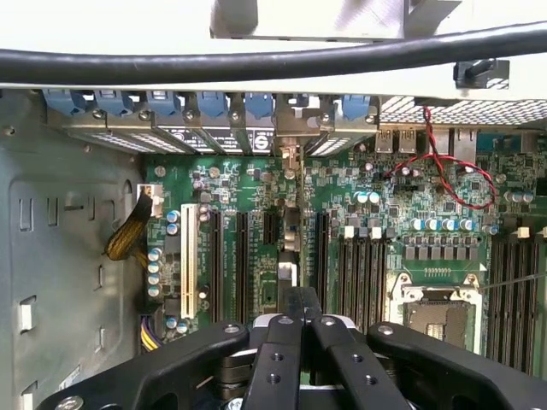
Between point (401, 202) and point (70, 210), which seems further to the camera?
point (401, 202)

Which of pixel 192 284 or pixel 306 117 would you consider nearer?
pixel 306 117

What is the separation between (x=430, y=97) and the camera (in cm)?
11.4

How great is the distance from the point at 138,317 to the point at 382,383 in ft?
0.76

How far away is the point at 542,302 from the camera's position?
0.27m

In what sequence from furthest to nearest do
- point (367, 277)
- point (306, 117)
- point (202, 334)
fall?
1. point (367, 277)
2. point (306, 117)
3. point (202, 334)

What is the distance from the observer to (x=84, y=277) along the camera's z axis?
0.617 feet

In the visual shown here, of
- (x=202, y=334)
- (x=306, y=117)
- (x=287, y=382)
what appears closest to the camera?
(x=287, y=382)

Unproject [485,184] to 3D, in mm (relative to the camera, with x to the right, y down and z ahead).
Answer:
(171, -20, 268)

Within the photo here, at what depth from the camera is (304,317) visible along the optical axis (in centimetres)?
12.3

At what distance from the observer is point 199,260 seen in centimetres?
26.3

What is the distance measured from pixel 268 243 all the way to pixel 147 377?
18.1cm

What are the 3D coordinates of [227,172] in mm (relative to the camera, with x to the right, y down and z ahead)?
(-35, -28, 263)

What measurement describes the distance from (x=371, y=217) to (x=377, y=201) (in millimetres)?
15

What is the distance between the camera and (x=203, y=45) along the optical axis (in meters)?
0.11

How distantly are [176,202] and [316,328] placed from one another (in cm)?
18.1

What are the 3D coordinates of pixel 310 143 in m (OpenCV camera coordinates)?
(0.022, -0.038, 0.196)

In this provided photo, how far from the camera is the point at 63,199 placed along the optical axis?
6.54 inches

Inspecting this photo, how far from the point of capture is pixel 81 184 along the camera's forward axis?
183 mm

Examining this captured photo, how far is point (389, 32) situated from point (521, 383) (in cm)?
27.7

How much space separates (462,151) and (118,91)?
22.1 centimetres

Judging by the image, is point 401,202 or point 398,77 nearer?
point 398,77

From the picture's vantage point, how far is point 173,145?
0.21 m
